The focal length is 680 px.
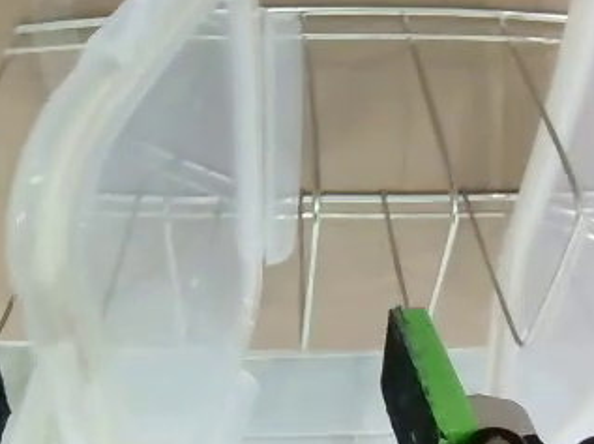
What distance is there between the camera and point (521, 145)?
0.280 m

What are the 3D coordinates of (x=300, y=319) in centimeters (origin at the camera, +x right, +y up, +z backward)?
(0.2, -5.2, -35.9)

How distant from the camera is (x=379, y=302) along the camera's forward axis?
350mm

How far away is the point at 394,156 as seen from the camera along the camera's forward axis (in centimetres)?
28.6

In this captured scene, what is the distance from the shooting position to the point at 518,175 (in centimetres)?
29.1

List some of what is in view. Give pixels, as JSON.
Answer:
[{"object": "wire rack", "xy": [358, 205]}, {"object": "upright clear lid", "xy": [143, 251]}]

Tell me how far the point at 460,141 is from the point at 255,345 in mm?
165

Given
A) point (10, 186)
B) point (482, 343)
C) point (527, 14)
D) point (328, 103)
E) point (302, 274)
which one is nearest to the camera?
point (527, 14)

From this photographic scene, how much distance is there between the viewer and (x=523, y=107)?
26.8cm

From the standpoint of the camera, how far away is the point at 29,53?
25.5cm

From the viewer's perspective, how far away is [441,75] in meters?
0.260

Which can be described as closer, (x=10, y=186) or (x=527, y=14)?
(x=527, y=14)

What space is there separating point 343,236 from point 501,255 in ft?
0.255

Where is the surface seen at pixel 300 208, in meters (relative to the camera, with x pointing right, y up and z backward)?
(0.002, 0.006, -0.306)

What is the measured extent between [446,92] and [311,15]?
0.063 metres

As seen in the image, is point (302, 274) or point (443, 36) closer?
point (443, 36)

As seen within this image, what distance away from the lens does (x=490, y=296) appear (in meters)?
0.346

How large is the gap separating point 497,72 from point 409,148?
50 millimetres
